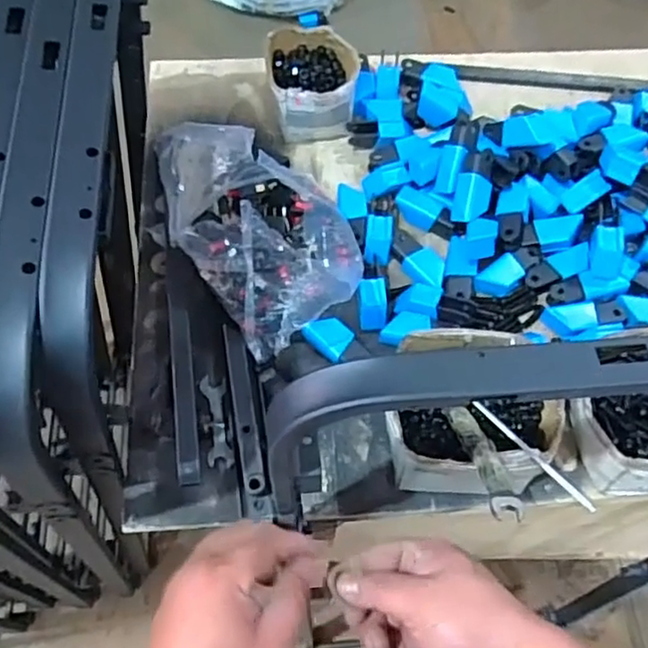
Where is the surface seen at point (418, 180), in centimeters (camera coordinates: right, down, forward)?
(10.9, -16.6, 75.1)

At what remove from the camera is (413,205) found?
2.482 feet

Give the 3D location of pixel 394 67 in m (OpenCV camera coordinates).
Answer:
(0.092, -0.334, 0.847)

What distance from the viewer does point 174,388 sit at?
642mm

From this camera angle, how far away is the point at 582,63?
0.864 m

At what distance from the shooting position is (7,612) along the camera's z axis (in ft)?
3.867

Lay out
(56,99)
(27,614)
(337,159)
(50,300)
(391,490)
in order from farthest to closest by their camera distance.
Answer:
1. (27,614)
2. (337,159)
3. (391,490)
4. (56,99)
5. (50,300)

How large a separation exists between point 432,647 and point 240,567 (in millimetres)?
127

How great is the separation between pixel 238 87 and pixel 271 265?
1.050 ft

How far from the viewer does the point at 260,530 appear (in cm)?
44.9

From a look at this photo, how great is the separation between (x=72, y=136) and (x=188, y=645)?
0.335 meters

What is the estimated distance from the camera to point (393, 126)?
0.806 meters

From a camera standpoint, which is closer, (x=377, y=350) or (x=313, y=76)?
(x=377, y=350)

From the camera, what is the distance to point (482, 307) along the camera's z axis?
0.708m

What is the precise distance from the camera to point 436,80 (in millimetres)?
814

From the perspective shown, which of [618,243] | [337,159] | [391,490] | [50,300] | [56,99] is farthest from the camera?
[337,159]

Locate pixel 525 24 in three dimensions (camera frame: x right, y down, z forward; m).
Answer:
(0.677, -1.004, 2.181)

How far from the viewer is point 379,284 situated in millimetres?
690

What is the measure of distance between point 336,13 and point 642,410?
1.876 m

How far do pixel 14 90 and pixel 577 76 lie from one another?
0.710 m

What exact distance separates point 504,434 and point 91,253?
38.5 cm

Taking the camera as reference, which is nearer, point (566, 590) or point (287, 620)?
point (287, 620)
